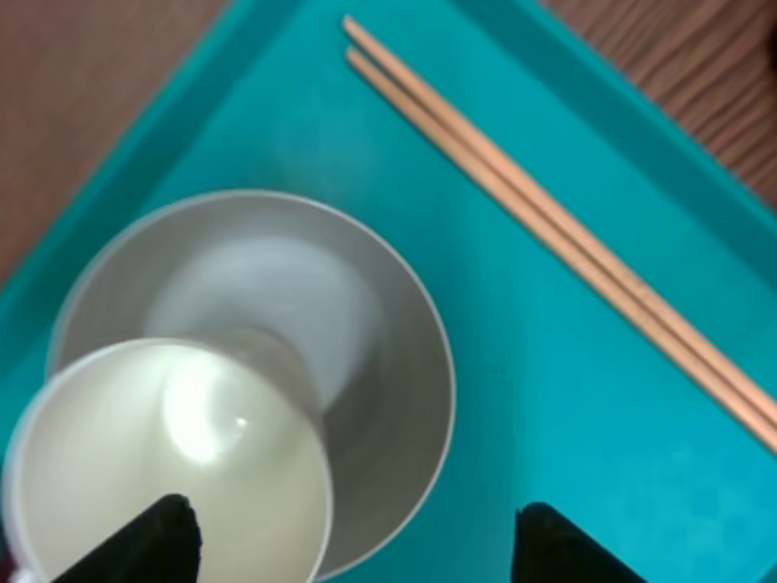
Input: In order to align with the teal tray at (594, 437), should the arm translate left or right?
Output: Pretty sure it's right.
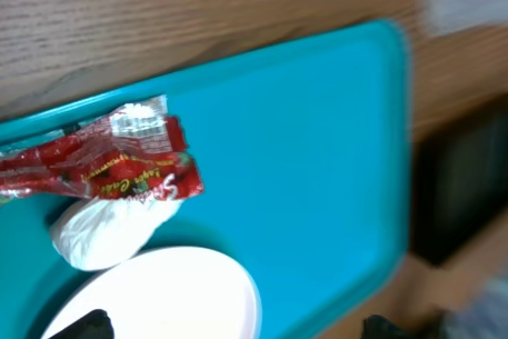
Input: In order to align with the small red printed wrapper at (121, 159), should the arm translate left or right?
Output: Pretty sure it's left.
